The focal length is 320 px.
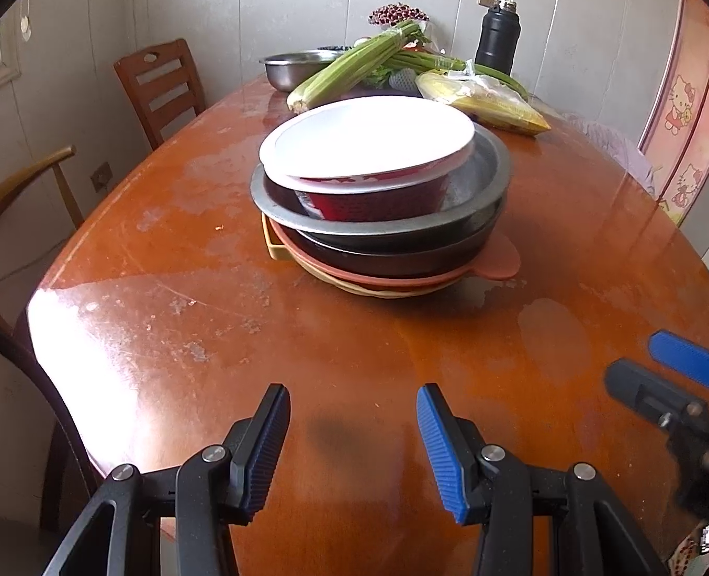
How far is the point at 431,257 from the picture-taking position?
0.14 metres

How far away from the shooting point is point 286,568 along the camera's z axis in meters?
0.09

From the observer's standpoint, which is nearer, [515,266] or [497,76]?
[515,266]

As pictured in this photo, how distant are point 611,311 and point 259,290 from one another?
250 millimetres

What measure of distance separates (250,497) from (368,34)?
127.9cm

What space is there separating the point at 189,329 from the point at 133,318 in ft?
0.14

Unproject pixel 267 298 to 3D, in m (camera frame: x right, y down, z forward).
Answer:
(-0.048, 0.006, 0.173)

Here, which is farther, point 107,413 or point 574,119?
point 574,119

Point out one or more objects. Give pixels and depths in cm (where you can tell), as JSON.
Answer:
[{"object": "red bowl", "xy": [377, 203], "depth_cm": 12.6}, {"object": "orange plate", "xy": [504, 265], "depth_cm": 15.7}, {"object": "table", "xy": [202, 351], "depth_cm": 14.8}, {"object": "grey metal pan", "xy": [485, 178]}]

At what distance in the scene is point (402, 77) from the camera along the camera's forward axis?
1.646 feet

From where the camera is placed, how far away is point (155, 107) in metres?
0.83

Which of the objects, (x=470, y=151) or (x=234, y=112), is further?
(x=234, y=112)

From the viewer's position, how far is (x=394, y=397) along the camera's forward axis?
13.9cm

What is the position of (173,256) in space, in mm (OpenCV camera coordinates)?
(-123, -23, 193)

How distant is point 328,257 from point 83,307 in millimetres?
172

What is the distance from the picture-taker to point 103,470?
3.85 inches

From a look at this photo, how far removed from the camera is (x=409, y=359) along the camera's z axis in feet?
0.50

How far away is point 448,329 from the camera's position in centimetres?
16.7
